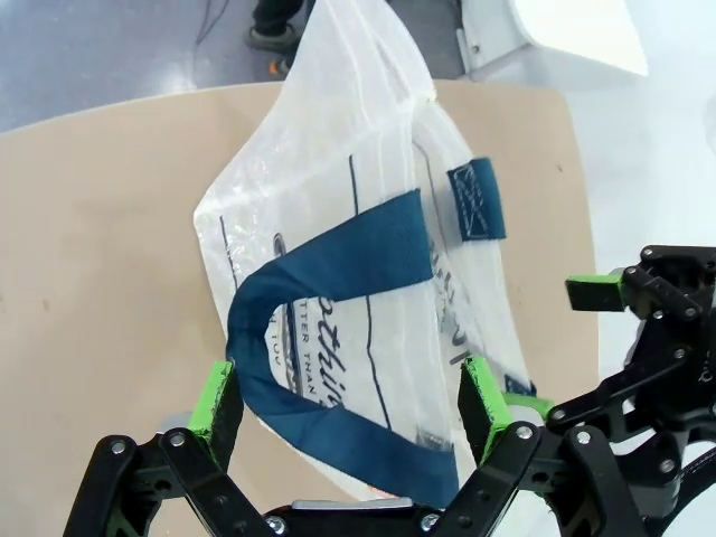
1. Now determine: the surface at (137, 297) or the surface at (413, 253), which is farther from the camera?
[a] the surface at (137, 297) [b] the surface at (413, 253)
[a] the surface at (137, 297)
